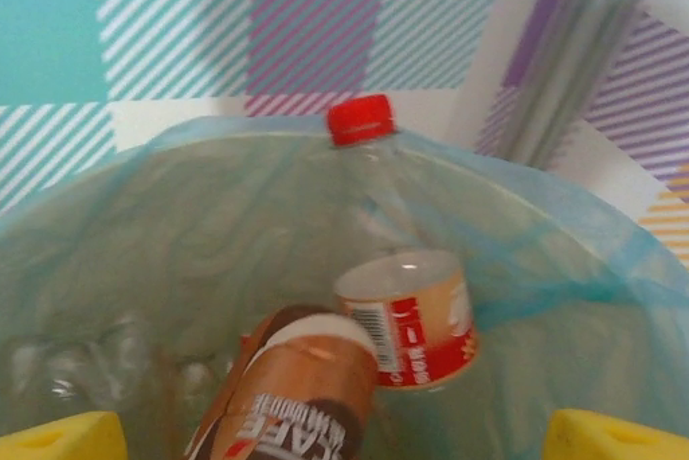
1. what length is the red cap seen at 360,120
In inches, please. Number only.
1.1
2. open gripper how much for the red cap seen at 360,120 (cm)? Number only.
1.9
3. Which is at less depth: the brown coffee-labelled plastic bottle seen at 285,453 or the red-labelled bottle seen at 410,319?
brown coffee-labelled plastic bottle
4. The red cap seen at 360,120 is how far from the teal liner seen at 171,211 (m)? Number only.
0.090
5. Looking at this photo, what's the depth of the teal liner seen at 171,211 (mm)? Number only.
225
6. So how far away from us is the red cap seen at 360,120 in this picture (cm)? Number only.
22.8
